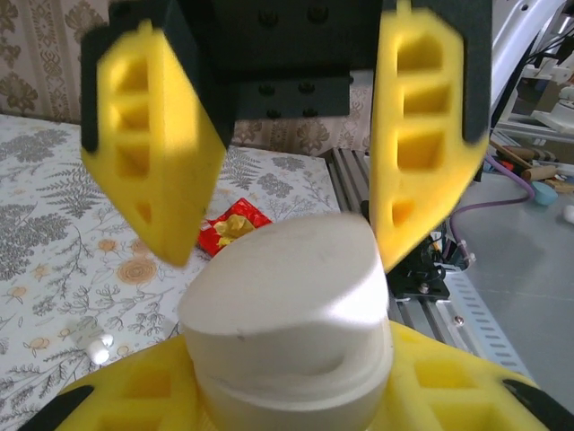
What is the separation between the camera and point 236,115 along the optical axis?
0.152 meters

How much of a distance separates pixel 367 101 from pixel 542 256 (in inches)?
15.87

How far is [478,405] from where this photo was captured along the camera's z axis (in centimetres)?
5.6

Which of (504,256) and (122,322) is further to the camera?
(504,256)

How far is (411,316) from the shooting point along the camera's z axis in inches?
15.36

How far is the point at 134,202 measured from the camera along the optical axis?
0.307 ft

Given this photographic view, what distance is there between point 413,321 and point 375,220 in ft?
1.119

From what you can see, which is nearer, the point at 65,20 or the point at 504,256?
the point at 504,256

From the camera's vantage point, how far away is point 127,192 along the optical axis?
0.308 feet

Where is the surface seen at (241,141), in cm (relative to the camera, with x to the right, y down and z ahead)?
(-9.9, -15.3, 71.9)

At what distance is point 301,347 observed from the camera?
0.052m

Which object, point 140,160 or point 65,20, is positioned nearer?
point 140,160

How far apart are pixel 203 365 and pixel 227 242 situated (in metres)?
0.349

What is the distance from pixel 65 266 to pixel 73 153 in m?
0.261

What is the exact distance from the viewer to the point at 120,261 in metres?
0.381

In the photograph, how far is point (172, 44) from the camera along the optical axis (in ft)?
0.328

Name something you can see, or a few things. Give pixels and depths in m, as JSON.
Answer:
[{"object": "case", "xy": [287, 305], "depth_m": 0.053}, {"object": "red packet", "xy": [232, 224], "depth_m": 0.445}]

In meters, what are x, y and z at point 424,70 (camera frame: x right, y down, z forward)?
(0.035, -0.038, 0.090)
